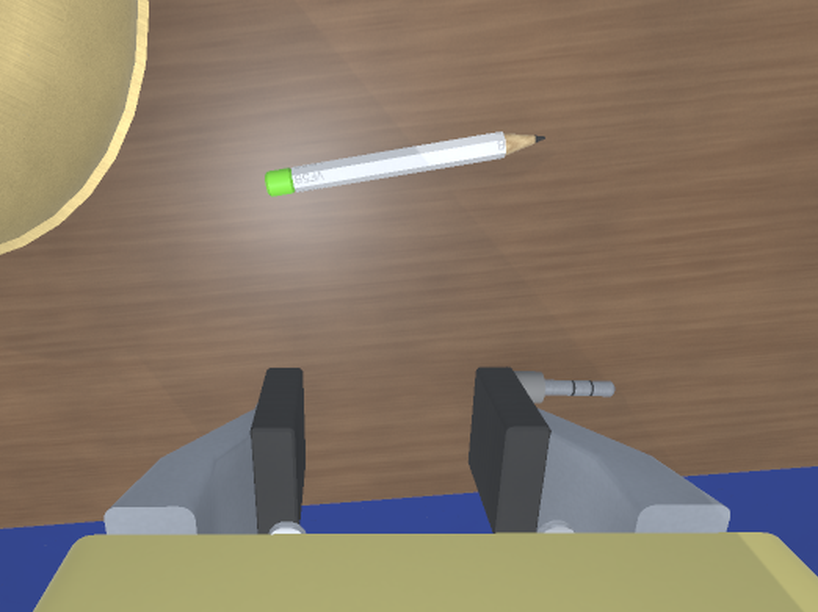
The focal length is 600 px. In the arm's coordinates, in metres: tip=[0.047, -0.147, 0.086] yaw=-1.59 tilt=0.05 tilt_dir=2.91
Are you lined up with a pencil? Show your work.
Pencil: pixel (395, 162)
Spot straight below the gripper: (369, 261)
Gap right in the picture ≈ 0.008 m
Gap up in the picture ≈ 0.038 m
Picture right, in the arm's axes = (cos(yaw), sin(yaw)) = (cos(-1.59), sin(-1.59)) = (-0.019, -1.000)
Picture up, in the arm's axes = (-sin(yaw), cos(yaw)) = (1.000, -0.019)
Move = gap right · picture right + gap up · picture up = 0.008 · (-0.019, -1.000) + 0.038 · (1.000, -0.019) = (0.038, -0.009) m
Target = tip + move = (0.047, -0.147) + (0.038, -0.009) = (0.085, -0.156) m
Length of the move = √(0.038² + (-0.009)²) = 0.039 m
Lined up (within 0.02 m)? 0.039 ≥ 0.02, so no
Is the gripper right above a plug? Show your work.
Plug: pixel (561, 387)
Spot straight below the gripper: (369, 261)
Gap right in the picture ≈ 0.079 m
Gap up in the picture ≈ -0.051 m
Picture right, in the arm's axes = (cos(yaw), sin(yaw)) = (cos(-1.59), sin(-1.59)) = (-0.019, -1.000)
Picture up, in the arm's axes = (-sin(yaw), cos(yaw)) = (1.000, -0.019)
Move = gap right · picture right + gap up · picture up = 0.079 · (-0.019, -1.000) + (-0.051) · (1.000, -0.019) = (-0.053, -0.078) m
Target = tip + move = (0.047, -0.147) + (-0.053, -0.078) = (-0.006, -0.225) m
Length of the move = √((-0.053)² + (-0.078)²) = 0.094 m
Lined up (within 0.02 m)? 0.094 ≥ 0.02, so no
